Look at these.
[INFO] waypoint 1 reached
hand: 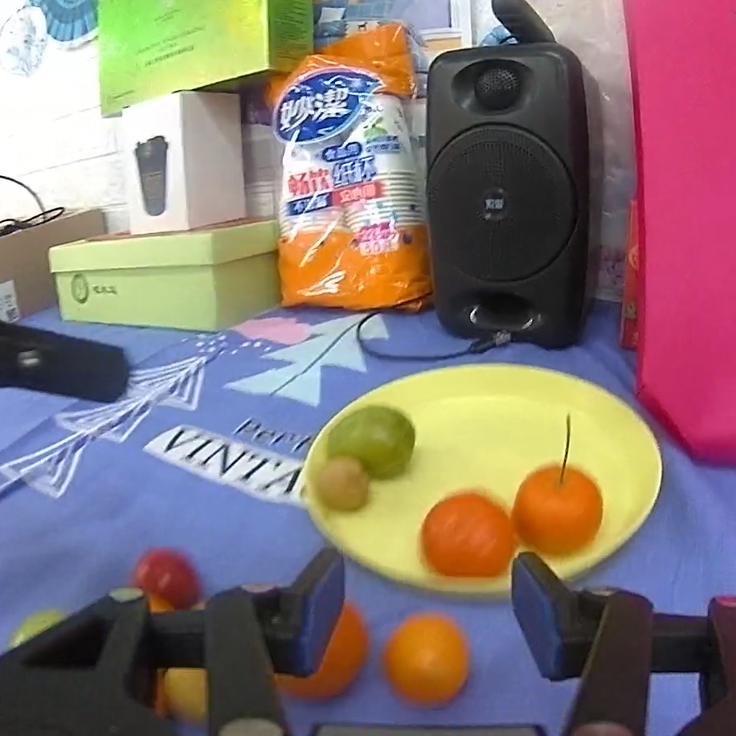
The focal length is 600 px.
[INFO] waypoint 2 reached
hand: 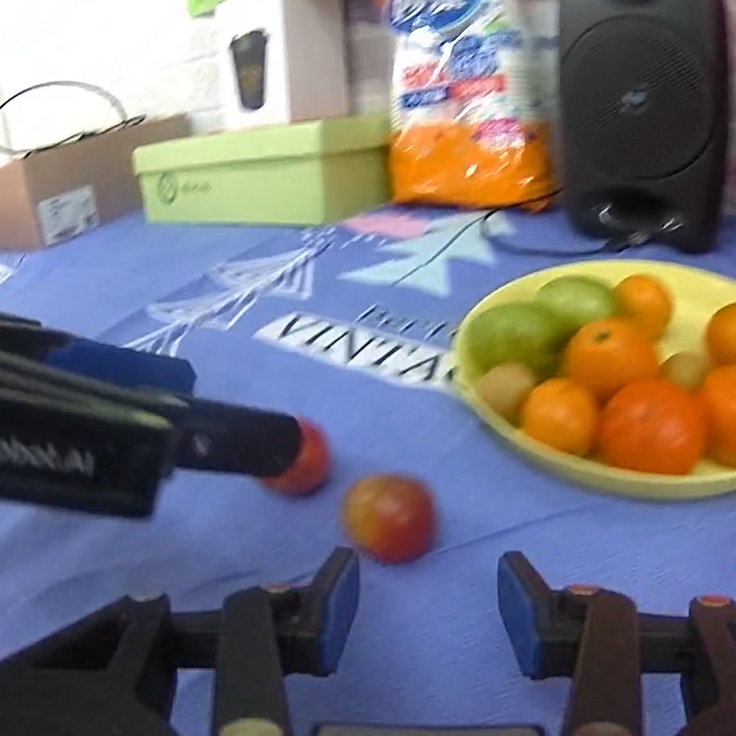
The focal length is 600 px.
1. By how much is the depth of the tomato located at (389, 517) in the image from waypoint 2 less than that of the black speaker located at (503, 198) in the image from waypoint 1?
0.228 metres
